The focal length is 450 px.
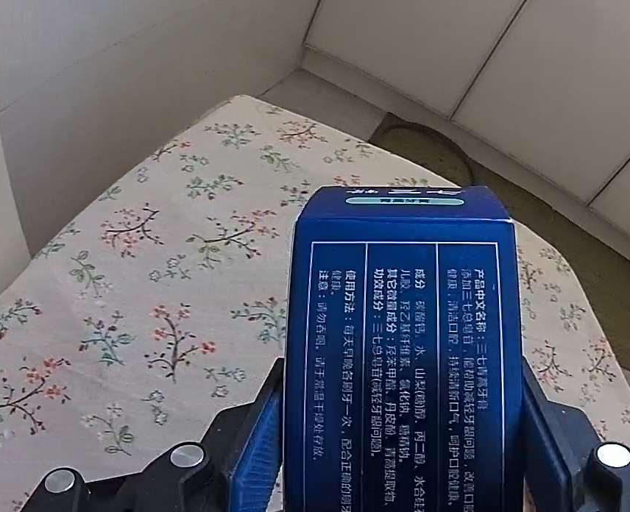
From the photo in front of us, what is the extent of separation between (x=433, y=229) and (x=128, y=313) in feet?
0.92

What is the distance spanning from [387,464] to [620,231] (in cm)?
118.1

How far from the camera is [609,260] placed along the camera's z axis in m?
1.01

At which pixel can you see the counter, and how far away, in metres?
[34,365], 0.272 metres

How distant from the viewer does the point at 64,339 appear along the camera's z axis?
0.947 ft

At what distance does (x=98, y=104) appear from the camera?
1.645ft

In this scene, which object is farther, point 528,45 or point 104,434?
point 528,45

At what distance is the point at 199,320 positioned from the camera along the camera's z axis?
1.103ft

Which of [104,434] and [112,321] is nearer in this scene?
[104,434]

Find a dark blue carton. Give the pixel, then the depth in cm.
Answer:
(403,402), 9.2 cm

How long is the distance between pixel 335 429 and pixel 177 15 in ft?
1.98

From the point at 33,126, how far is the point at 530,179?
1045mm

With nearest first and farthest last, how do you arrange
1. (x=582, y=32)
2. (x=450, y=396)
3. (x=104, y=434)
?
(x=450, y=396) → (x=104, y=434) → (x=582, y=32)

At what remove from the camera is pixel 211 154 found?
17.55 inches

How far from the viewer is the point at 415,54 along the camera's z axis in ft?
3.07

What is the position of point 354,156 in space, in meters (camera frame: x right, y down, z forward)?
(0.041, -0.109, 0.489)

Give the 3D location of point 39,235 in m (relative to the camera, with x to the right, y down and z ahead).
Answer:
(-0.364, -0.027, 0.514)

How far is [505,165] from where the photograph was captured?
3.400 ft

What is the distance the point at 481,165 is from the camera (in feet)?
3.50
